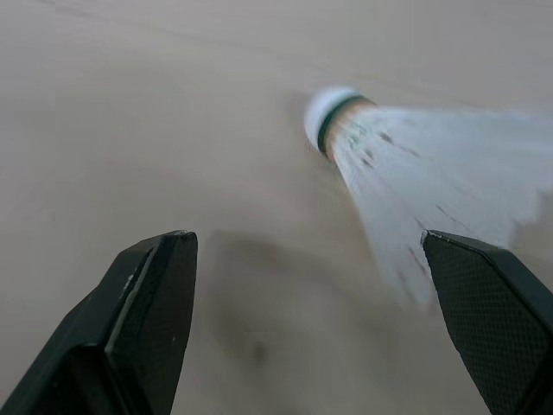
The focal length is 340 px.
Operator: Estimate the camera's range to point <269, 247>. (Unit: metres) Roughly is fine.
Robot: 0.10
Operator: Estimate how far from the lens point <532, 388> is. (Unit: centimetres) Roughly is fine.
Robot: 6
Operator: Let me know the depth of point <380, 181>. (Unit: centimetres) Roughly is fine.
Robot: 11
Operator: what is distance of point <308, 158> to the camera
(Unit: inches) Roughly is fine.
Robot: 5
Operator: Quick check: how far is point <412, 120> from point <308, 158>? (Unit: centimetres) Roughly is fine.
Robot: 4
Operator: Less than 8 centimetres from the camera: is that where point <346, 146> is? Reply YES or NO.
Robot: NO
